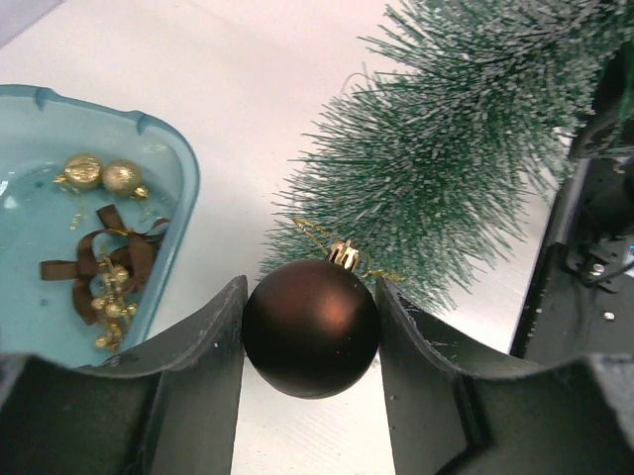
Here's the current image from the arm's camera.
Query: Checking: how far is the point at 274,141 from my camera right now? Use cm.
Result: ~47.9 cm
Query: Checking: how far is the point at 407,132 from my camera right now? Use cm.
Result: ~15.7 cm
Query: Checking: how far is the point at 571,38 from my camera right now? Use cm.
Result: ~11.7 cm
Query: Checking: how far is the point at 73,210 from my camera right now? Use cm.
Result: ~40.6 cm
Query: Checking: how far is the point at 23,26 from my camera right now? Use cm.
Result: ~49.5 cm
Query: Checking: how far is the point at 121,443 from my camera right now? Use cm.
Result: ~5.2 cm
